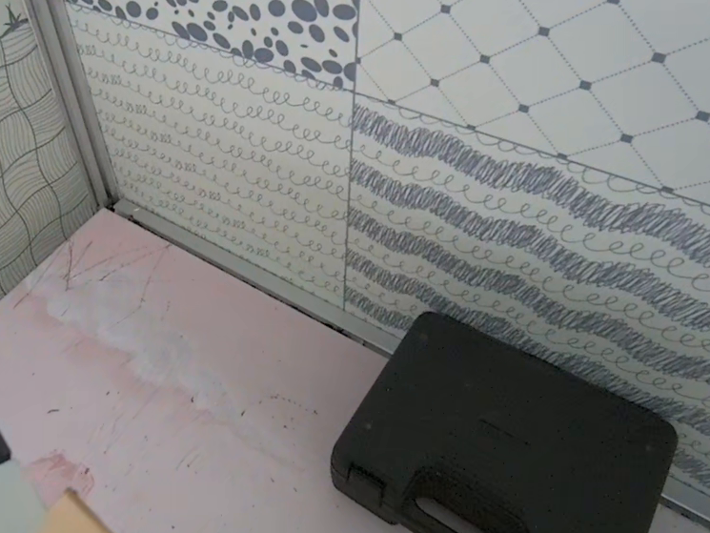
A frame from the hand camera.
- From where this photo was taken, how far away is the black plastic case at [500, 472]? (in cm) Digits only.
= 56.8
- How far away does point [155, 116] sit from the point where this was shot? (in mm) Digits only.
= 729
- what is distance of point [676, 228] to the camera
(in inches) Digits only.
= 20.1
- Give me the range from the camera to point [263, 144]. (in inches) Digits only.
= 26.2
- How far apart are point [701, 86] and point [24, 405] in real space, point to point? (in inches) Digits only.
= 25.3
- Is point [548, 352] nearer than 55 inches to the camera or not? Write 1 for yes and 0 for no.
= 1
